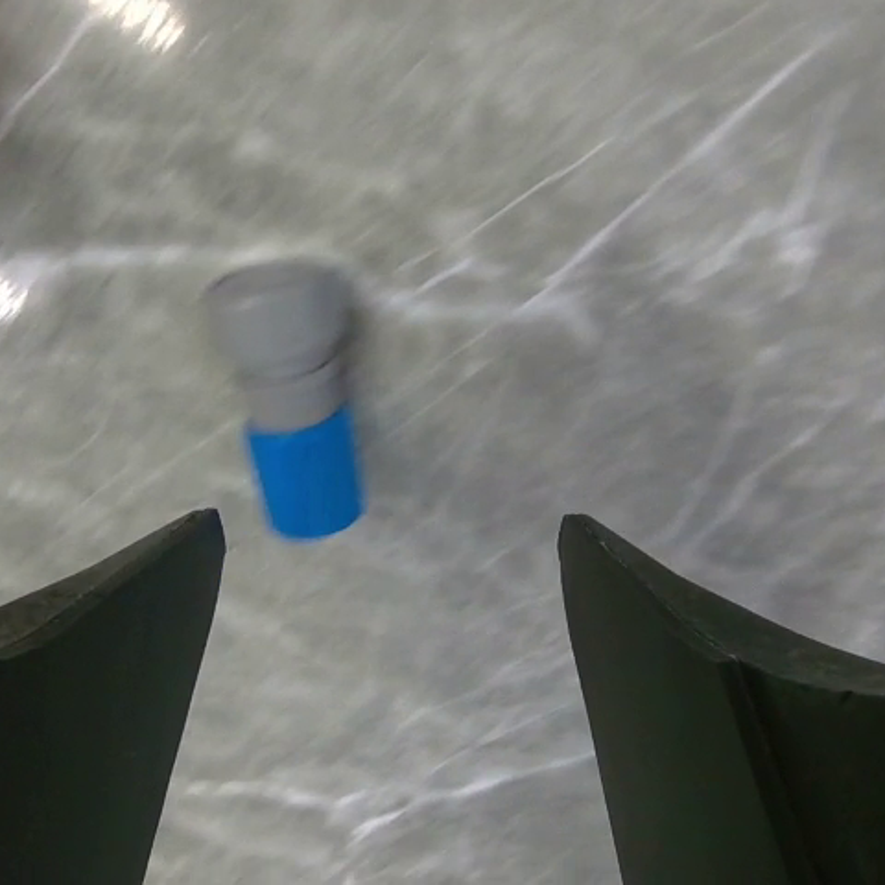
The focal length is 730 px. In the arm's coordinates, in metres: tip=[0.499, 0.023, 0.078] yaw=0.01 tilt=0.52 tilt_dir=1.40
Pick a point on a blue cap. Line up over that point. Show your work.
Blue cap: at (306, 469)
Where the gripper would land: (373, 425)
Error right in the picture ≈ -0.018 m
Error up in the picture ≈ -0.002 m
Picture right, in the arm's axes = (cos(yaw), sin(yaw)) = (cos(0.01), sin(0.01)) = (1.000, 0.010)
Picture up, in the arm's axes = (-sin(yaw), cos(yaw)) = (-0.010, 1.000)
Move = error right × picture right + error up × picture up = -0.018 × (1.000, 0.010) + (-0.002) × (-0.010, 1.000) = (-0.018, -0.002) m
Target = tip + move = (0.499, 0.023) + (-0.018, -0.002) = (0.481, 0.021) m
Length of the move = √((-0.018)² + (-0.002)²) = 0.018 m
Lined up before the move (within 0.02 m)? 0.018 < 0.02, so yes
